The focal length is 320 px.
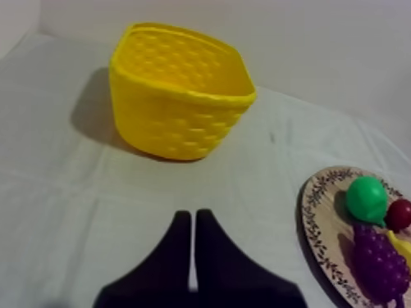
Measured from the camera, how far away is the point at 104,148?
406mm

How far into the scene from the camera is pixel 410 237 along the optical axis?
0.450 m

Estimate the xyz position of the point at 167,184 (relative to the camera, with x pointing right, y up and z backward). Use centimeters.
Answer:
(-4.8, -3.8, -39.4)

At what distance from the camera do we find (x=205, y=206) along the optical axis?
1.262 ft

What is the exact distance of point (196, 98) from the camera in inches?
13.80

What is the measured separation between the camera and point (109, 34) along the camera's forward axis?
0.643 metres

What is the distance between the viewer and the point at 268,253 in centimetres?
35.4

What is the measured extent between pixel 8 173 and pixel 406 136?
931 mm

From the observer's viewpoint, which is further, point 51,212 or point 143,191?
point 143,191

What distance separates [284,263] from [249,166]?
166mm

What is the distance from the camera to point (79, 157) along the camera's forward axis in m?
0.382

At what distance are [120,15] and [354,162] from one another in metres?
0.570

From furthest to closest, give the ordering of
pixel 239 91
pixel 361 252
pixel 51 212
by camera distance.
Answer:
pixel 239 91 → pixel 361 252 → pixel 51 212

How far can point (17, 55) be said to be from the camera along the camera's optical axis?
530mm

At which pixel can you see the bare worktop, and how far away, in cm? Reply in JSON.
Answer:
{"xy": [32, 205], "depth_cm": 30.4}

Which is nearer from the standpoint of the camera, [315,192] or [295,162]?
[315,192]

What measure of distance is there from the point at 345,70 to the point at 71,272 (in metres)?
0.696

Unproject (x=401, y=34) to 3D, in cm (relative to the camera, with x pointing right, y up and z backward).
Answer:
(48.1, 28.8, -62.4)
